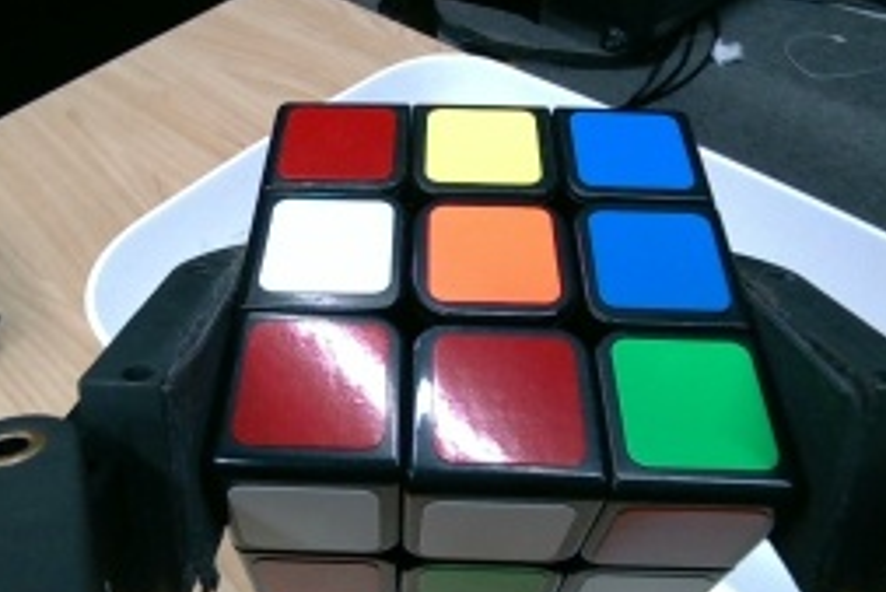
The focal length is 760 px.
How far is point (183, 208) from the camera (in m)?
0.261
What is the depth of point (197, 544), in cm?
7.5
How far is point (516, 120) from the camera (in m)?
0.107
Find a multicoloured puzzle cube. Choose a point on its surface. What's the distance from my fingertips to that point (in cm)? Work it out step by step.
Where the fingertips would meet: pixel (475, 320), depth ≈ 11.2 cm
Multicoloured puzzle cube: pixel (502, 467), depth ≈ 7.4 cm
Forward = object depth − fingertip depth = 7.4 − 11.2 = -3.8 cm
Right of the fingertips ≈ 0.0 cm
Down from the fingertips ≈ 1.2 cm
Distance = √(forward² + right² + down²) = √((-3.8)² + 0.0² + 1.2²) = 4.0 cm
